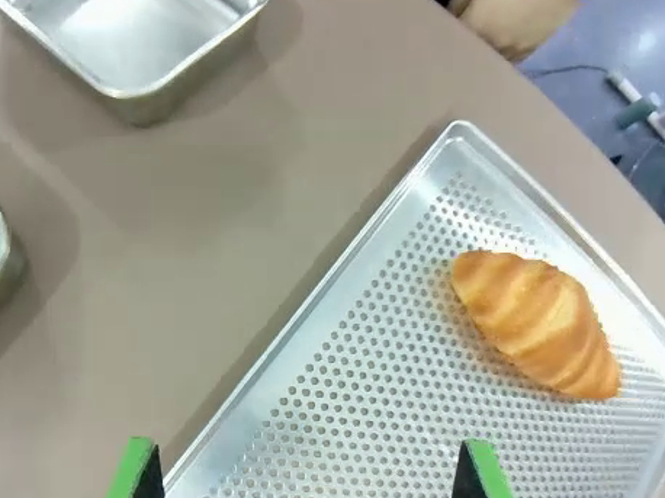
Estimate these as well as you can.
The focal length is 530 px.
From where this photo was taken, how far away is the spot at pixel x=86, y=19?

It's about 0.312 metres away.

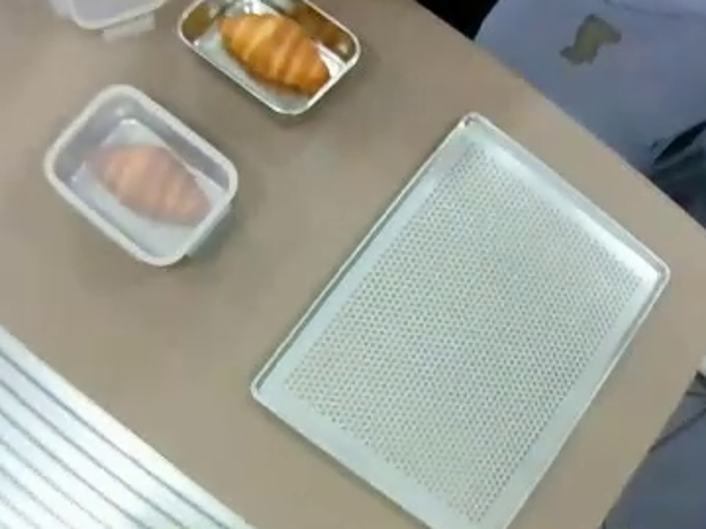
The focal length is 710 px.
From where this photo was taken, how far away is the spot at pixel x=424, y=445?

It's about 0.726 metres away.

